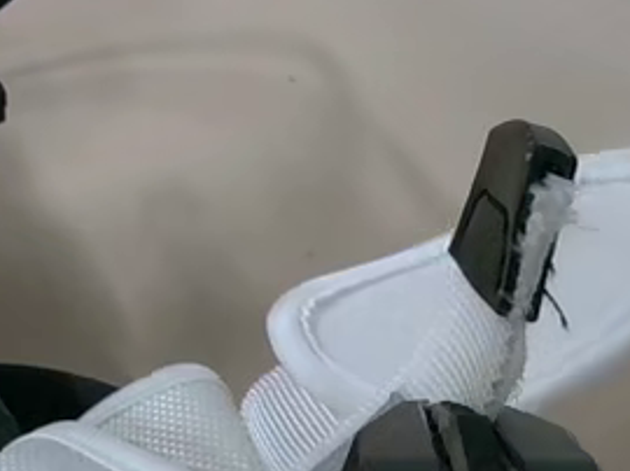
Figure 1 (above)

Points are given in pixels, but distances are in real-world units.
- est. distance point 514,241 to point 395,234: 12.8 centimeters
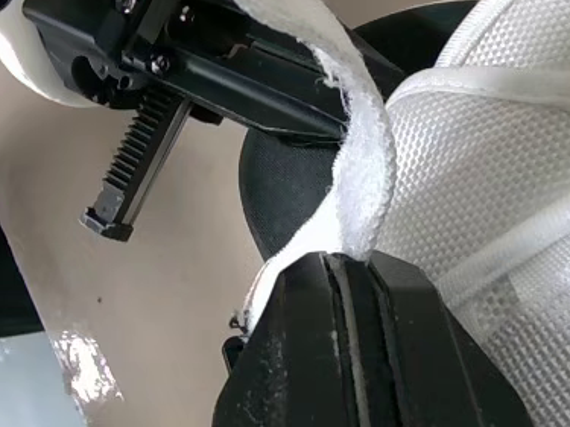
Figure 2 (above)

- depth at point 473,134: 11.2 centimeters
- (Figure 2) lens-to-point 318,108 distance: 13.6 centimeters
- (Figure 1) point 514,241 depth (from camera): 9.0 centimeters
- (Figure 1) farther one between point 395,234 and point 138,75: Point 138,75
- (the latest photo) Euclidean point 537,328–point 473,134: 4.0 centimeters
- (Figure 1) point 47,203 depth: 24.4 centimeters
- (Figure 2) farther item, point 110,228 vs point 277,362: Point 110,228
